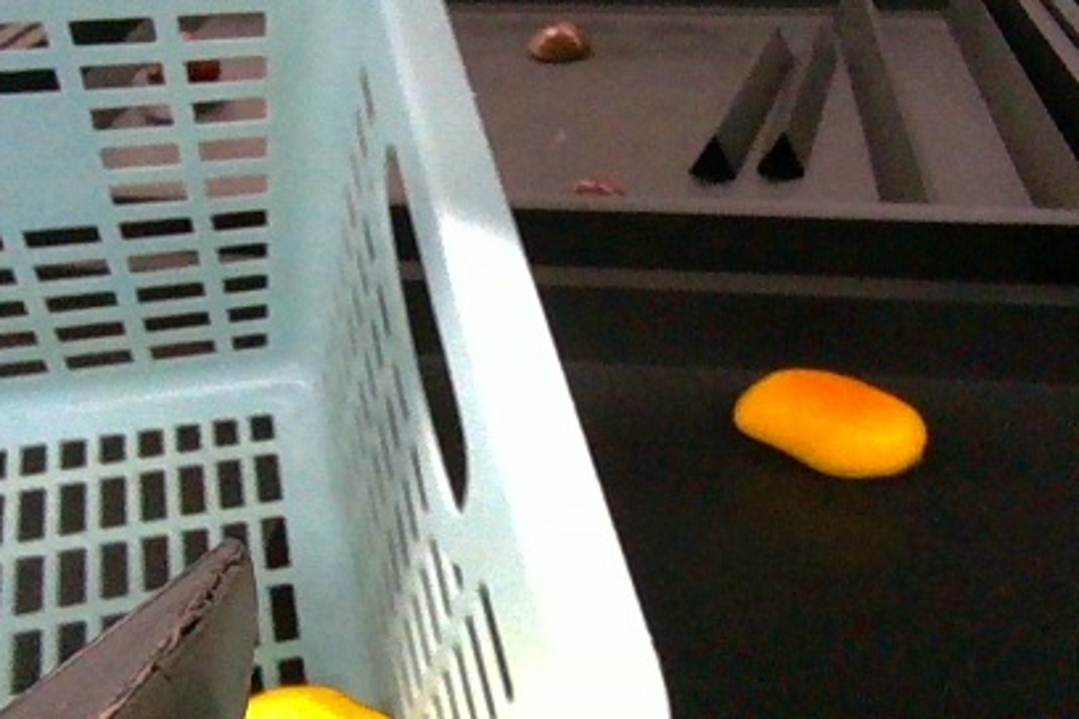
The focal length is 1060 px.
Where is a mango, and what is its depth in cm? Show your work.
Position in the image: (831, 424)
Opposite edges: (747, 386), (922, 461)
Apparent span = √((922 − 747)² + (461 − 386)²) = 190 px
Real span ≈ 12.1 cm
Depth = focal length × real span / apparent span = 1060 × 12.1 / 190 = 67.5 cm
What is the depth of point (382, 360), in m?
0.304
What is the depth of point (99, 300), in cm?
40.3
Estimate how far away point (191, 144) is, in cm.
34.2
